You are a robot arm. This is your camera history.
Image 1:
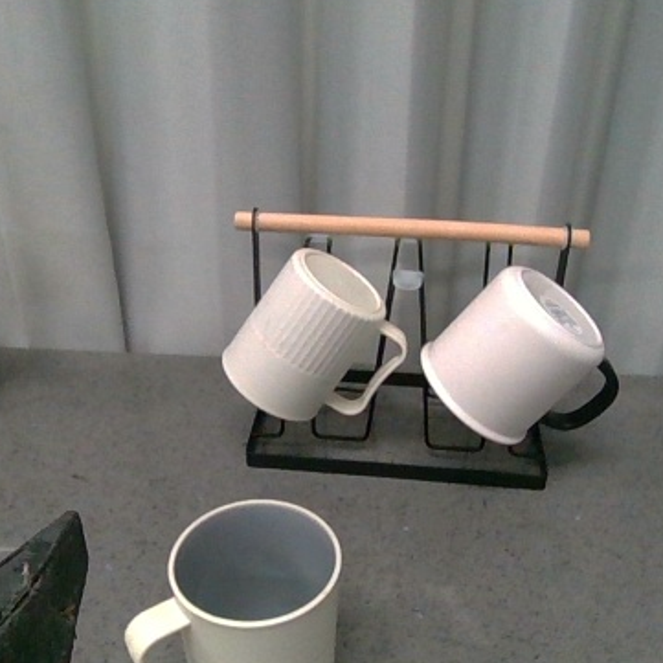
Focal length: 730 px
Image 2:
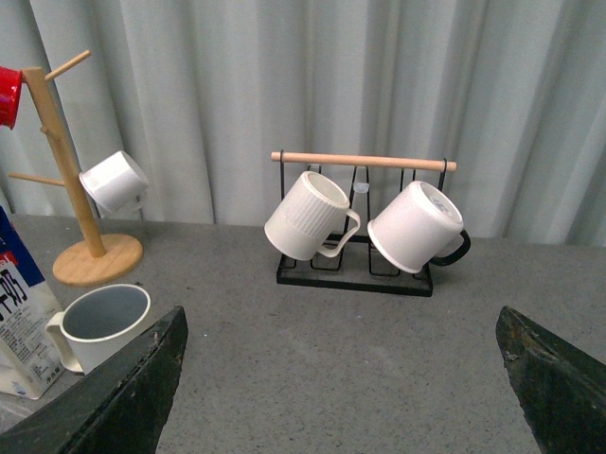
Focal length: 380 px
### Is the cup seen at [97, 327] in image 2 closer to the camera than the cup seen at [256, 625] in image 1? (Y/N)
N.

